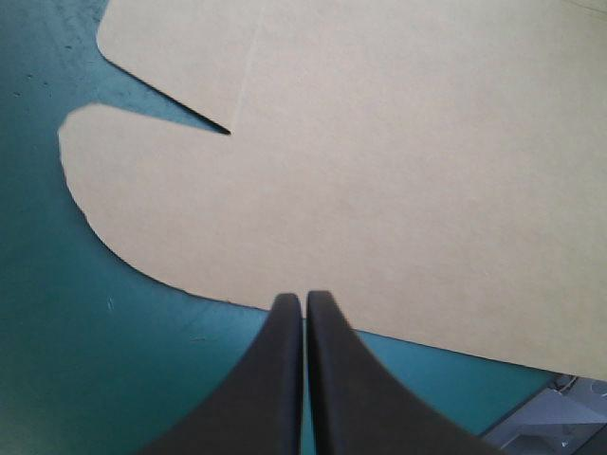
Operator: What's the additional depth of the point at (514,274) compared with the point at (18,261)?
Robot: about 0.05 m
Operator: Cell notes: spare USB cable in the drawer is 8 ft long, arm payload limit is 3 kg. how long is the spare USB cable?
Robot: The spare USB cable is 8 ft long.
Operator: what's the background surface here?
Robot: A smooth dark teal-green surface
Operator: Say whether the spot at (379,171) is located less than 0.2 m from the camera that shot this. Reply YES or NO.
Robot: NO
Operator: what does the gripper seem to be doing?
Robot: It seems to be lined up at the edge of a flat tan cutout, possibly to grasp or move it, though the exact task isn't clear.
Operator: Estimate the distance from the camera to the point at (104,156).
Robot: about 0.28 m
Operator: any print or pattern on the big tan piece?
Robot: No print is visible, it's plain tan with a fine, slightly speckled texture.
